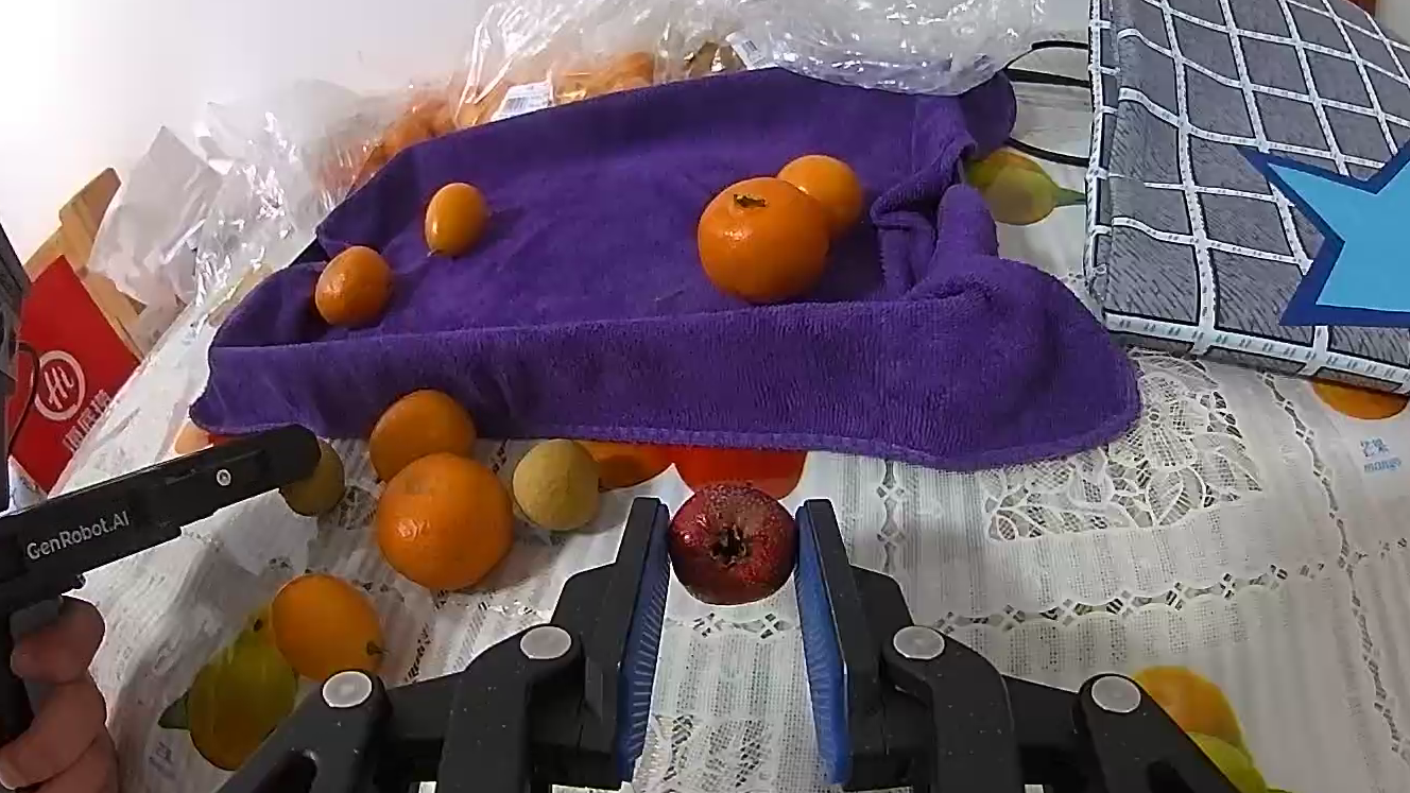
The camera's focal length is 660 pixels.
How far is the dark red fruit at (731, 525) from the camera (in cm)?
12.2
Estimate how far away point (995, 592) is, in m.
0.133
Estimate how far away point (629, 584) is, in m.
0.089
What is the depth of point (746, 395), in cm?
17.5
